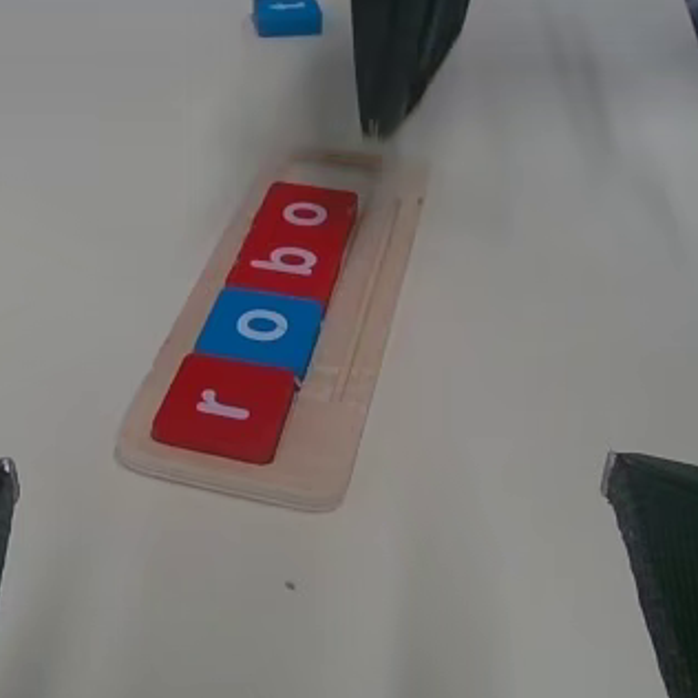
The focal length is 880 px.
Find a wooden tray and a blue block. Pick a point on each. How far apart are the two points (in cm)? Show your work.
Wooden tray: at (356, 347), depth ~ 26.3 cm
Blue block: at (283, 16), depth ~ 41.9 cm
Gap in the image plane ~ 17.1 cm
Depth gap = 41.9 - 26.3 = 15.6 cm
Total distance = sqrt(gap in the image plane**2 + depth gap**2) = sqrt(17.1**2 + 15.6**2) = 23.1 cm
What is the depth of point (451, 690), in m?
0.188
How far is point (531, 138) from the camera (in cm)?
35.6
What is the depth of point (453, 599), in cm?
20.3
